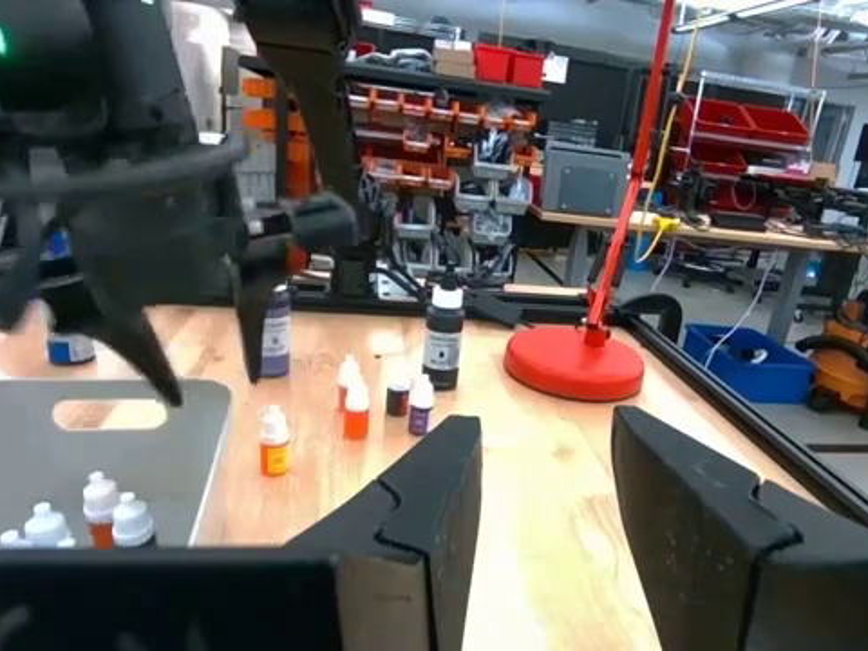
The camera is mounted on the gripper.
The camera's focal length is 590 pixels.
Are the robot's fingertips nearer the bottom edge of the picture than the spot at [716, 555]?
no

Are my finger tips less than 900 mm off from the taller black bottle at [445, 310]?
yes

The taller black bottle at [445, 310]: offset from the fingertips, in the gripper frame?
left by 52 mm, then down by 110 mm, then forward by 401 mm

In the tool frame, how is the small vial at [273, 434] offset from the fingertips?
left by 154 mm, then down by 143 mm, then forward by 239 mm

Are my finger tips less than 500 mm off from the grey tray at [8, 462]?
yes

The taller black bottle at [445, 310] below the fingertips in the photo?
no

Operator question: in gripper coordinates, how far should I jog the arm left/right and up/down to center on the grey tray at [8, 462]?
left by 284 mm, then down by 128 mm

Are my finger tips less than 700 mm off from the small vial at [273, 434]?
yes

